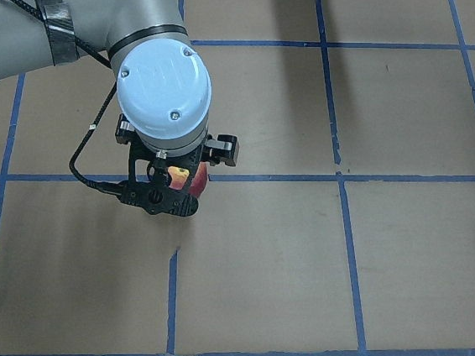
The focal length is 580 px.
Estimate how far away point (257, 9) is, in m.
1.011
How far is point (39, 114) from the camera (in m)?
0.896
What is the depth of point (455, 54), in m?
0.985
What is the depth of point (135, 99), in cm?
47.3
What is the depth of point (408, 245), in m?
0.823
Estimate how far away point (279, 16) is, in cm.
100.3
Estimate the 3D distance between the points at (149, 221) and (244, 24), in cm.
37.0
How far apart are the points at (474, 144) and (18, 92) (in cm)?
71.1
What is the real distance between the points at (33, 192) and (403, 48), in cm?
63.3
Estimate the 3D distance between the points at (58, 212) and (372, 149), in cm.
47.2
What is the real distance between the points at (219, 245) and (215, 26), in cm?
37.1
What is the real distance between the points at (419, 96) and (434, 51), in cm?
9.5
